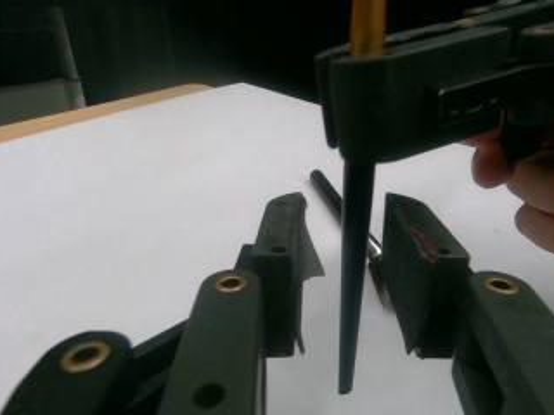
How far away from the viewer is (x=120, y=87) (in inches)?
75.49

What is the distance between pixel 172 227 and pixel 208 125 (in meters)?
0.201

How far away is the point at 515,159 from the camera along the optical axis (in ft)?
0.405

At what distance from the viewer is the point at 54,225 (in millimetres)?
263

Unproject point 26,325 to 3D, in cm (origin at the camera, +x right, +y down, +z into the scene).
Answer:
(-12.2, 5.8, 19.3)

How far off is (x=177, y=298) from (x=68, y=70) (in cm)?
163.5

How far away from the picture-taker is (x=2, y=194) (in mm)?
291

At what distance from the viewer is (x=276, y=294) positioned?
0.226 ft

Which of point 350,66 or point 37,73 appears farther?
point 37,73

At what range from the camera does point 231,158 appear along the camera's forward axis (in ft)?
1.197

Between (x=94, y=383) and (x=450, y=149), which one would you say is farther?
(x=450, y=149)

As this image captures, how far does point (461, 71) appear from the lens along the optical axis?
6.7 cm

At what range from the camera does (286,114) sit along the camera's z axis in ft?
1.582

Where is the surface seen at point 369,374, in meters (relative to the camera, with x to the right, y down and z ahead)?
(0.044, 0.080, 0.176)

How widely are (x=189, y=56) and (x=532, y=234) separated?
1.458m

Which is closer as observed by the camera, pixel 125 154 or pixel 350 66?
pixel 350 66

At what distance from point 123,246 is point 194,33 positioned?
1324 millimetres
